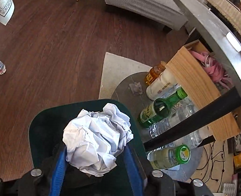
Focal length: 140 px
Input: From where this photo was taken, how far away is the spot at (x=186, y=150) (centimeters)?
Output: 31.9 cm.
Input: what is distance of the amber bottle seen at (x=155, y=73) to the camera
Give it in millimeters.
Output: 540 mm.
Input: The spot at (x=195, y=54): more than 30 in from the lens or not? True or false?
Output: False.
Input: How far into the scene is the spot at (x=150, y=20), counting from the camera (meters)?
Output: 1.231 m.
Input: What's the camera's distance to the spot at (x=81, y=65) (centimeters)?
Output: 68.7 cm.
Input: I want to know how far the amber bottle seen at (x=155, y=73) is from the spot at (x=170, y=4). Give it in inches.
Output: 29.6 in.
